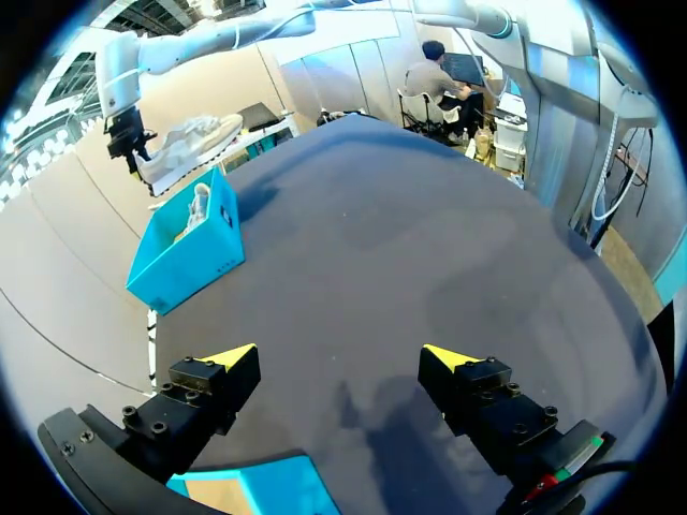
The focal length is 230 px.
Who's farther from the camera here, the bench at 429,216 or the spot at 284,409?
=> That would be the bench at 429,216.
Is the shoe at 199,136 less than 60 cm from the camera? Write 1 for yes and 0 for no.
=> 1
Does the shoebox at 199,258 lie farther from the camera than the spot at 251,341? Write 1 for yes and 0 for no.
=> 1
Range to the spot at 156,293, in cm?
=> Looks like 40.8 cm.
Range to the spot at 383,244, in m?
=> Close to 0.406 m.
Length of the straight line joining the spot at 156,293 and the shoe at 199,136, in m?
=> I get 0.377 m.
